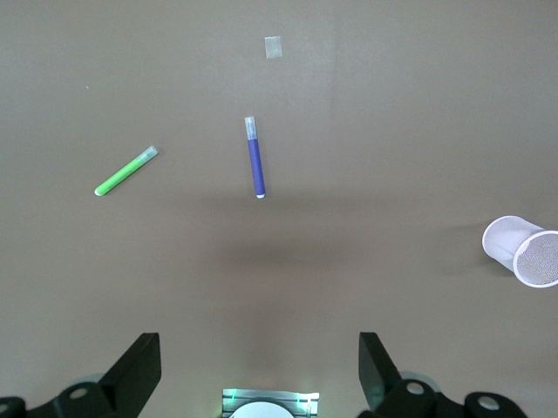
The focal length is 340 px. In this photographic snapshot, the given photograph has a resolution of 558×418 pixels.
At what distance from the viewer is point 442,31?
487 mm

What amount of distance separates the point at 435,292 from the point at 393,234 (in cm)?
13.8

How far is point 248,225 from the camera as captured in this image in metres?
0.584

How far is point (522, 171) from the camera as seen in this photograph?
1.765ft

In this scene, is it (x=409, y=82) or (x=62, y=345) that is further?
(x=62, y=345)

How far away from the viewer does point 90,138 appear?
1.814 ft

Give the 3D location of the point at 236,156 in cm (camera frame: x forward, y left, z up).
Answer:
(55.1, 7.3, 9.2)

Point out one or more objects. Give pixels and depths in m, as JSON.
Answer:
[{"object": "purple pen", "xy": [255, 158], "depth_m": 0.541}, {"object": "holder", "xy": [521, 251], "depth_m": 0.479}, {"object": "green pen", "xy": [125, 172], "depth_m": 0.560}]

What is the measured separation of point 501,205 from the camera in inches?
21.85

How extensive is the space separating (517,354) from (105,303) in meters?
0.789

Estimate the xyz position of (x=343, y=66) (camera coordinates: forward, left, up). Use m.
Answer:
(0.506, -0.092, 0.220)

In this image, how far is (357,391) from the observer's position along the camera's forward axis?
0.672 meters

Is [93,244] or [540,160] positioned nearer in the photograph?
[540,160]

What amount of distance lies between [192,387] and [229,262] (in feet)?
0.967

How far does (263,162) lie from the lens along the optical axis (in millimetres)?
552

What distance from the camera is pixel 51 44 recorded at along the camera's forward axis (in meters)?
0.515

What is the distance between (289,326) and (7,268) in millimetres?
542

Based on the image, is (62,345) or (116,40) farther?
(62,345)
